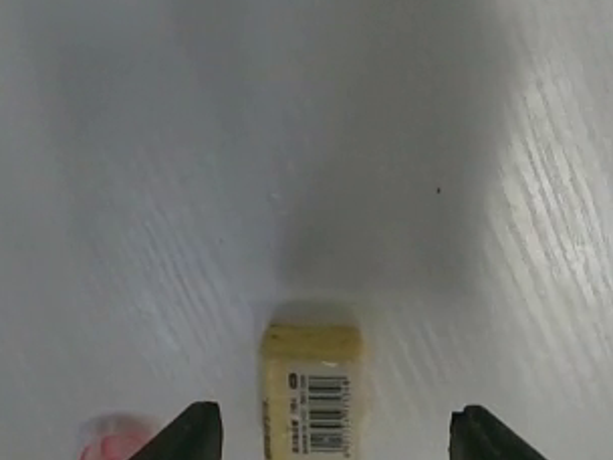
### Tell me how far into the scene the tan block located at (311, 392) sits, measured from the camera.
It's about 7.0 inches away.

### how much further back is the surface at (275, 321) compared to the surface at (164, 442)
Just about 2.5 inches.

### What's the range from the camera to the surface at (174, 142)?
About 6.7 inches from the camera.

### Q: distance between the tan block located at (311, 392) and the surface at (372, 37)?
Around 3.0 inches, point to point.

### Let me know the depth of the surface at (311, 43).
That's 6.4 inches.

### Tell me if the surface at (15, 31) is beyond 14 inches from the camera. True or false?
False

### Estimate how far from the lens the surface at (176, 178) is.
Estimated at 6.8 inches.

